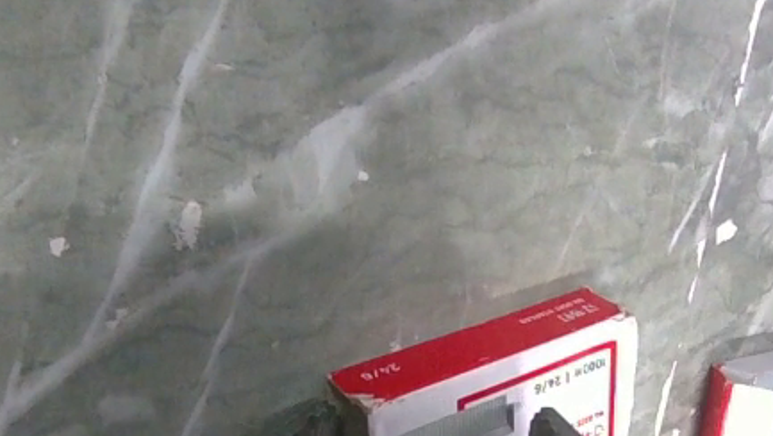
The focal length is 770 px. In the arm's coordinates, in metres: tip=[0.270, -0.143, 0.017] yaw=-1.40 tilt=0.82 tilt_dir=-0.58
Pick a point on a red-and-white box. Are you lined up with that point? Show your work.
Red-and-white box: at (445, 399)
Going straight down, the gripper lands at: (430, 415)
Gap right in the picture ≈ 0.001 m
Gap up in the picture ≈ 0.003 m
Picture right, in the arm's axes = (cos(yaw), sin(yaw)) = (cos(-1.40), sin(-1.40)) = (0.170, -0.985)
Picture up, in the arm's axes = (-sin(yaw), cos(yaw)) = (0.985, 0.170)
Move = gap right × picture right + gap up × picture up = 0.001 × (0.170, -0.985) + 0.003 × (0.985, 0.170) = (0.003, 0.000) m
Goal = tip + move = (0.270, -0.143) + (0.003, 0.000) = (0.273, -0.143) m
Length of the move = √(0.003² + 0.000²) = 0.003 m
Lined up (within 0.02 m)? 0.003 < 0.02, so yes
